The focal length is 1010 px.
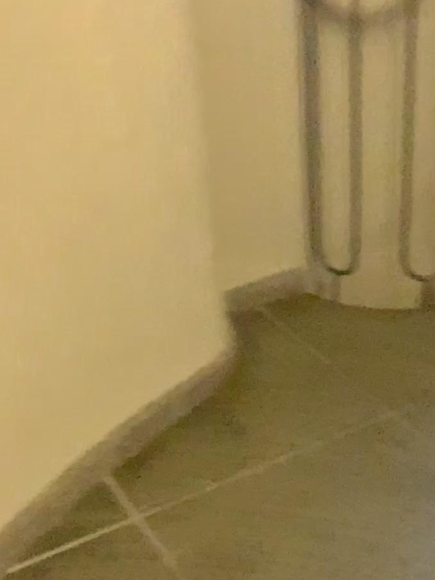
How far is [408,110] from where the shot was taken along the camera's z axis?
9.44 ft

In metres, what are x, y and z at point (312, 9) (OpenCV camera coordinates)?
(0.24, -0.70, 2.62)

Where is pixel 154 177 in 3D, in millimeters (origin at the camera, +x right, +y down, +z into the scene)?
(-133, -236, 2163)

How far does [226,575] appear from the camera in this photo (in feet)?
6.47

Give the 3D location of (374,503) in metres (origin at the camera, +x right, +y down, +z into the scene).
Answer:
(0.34, 0.45, 2.12)

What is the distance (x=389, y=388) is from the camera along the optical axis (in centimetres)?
251

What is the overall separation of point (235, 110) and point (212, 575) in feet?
3.99

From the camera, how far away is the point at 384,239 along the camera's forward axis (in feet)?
9.78

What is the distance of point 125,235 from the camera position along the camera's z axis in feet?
7.02

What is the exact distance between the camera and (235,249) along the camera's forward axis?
273 centimetres

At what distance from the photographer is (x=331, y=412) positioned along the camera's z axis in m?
2.43

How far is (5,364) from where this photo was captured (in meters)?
1.93

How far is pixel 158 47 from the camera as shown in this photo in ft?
6.81
